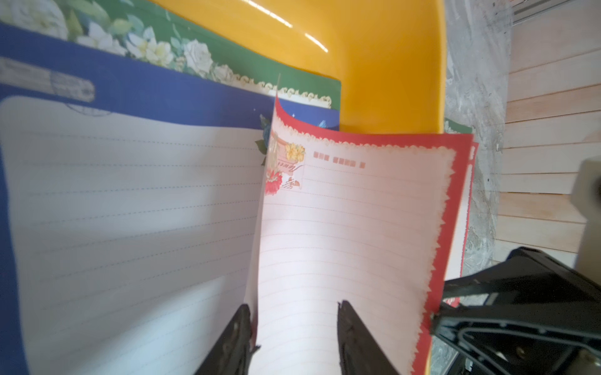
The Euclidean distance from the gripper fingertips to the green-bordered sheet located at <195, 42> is 5 inches.
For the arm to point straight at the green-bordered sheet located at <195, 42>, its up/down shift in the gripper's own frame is 4 inches up.
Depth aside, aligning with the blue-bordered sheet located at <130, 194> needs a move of 3 inches to the left and 2 inches up.
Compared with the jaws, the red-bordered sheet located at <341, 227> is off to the right.
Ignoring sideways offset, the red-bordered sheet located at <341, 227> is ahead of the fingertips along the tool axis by 2 inches.
